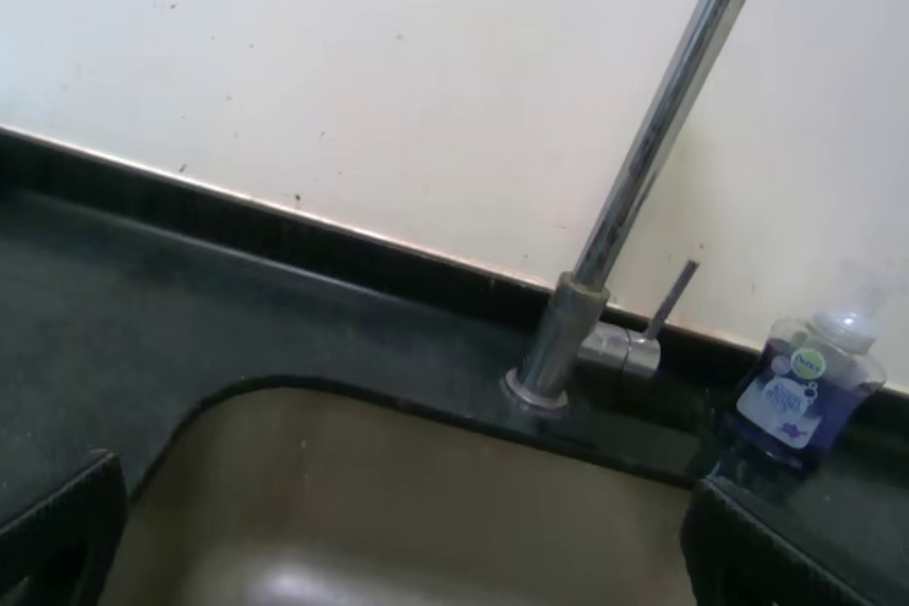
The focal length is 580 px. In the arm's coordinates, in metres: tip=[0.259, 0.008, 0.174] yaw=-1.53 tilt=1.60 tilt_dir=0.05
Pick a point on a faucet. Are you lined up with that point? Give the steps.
Faucet: pixel (576, 339)
Where the gripper would land, going straight down: below the picture
Gap right in the picture ≈ 0.151 m
Gap up in the picture ≈ 0.295 m
Picture right, in the arm's axes = (cos(yaw), sin(yaw)) = (cos(-1.53), sin(-1.53)) = (0.041, -0.999)
Picture up, in the arm's axes = (-sin(yaw), cos(yaw)) = (0.999, 0.041)
Move = gap right · picture right + gap up · picture up = 0.151 · (0.041, -0.999) + 0.295 · (0.999, 0.041) = (0.301, -0.139) m
Goal = tip + move = (0.259, 0.008) + (0.301, -0.139) = (0.560, -0.131) m
Distance to move = √(0.301² + (-0.139)²) = 0.332 m
Lined up (within 0.02 m)? 0.332 ≥ 0.02, so no
